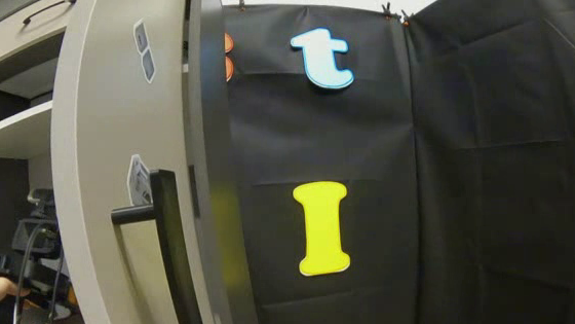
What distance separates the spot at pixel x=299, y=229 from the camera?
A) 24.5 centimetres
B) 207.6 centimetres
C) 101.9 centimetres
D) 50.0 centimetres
C) 101.9 centimetres
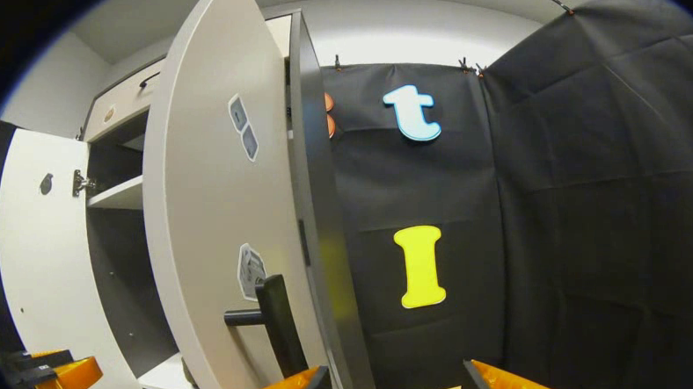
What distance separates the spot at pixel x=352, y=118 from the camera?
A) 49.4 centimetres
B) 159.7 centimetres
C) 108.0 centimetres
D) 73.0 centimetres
C) 108.0 centimetres
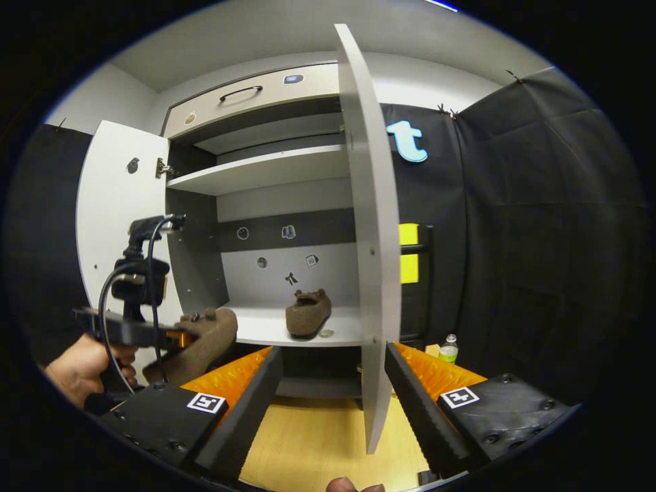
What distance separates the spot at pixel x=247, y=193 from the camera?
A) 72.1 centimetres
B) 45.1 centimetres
A) 72.1 centimetres
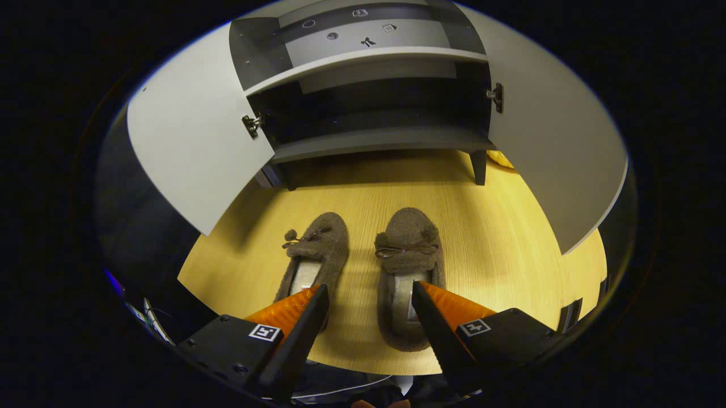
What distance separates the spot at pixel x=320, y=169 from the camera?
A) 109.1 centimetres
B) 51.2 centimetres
B) 51.2 centimetres
